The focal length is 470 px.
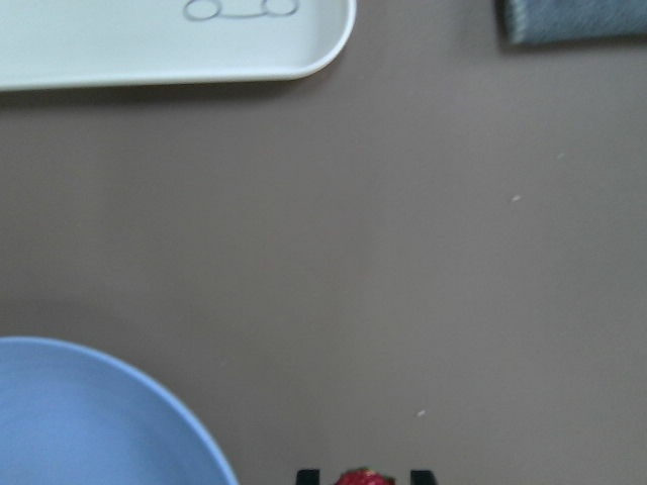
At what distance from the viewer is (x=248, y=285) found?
247 millimetres

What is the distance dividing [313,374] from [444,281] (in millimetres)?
83

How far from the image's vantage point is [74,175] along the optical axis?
25.3 cm

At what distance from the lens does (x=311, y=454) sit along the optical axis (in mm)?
246

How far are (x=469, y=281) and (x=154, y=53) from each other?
0.665 feet

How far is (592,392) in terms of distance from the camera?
0.235 meters

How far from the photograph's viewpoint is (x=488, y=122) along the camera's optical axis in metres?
0.237

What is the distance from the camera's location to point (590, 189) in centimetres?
23.4

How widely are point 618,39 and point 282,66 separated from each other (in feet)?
0.554

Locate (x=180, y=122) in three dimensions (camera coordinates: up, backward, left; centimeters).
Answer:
(6.3, -24.9, 7.7)

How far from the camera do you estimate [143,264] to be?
251 millimetres

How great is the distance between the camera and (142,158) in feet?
0.821

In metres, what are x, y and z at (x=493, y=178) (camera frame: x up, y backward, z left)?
(0.032, -0.238, -0.086)

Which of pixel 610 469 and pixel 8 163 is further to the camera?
pixel 8 163

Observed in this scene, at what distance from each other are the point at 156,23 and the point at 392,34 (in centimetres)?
12.4

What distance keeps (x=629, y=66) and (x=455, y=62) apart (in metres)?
0.086

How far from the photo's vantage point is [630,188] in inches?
9.18

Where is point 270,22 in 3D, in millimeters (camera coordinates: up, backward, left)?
(113, -241, 28)

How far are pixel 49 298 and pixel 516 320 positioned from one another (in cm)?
24.9

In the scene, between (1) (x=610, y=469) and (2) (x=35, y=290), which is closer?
(1) (x=610, y=469)
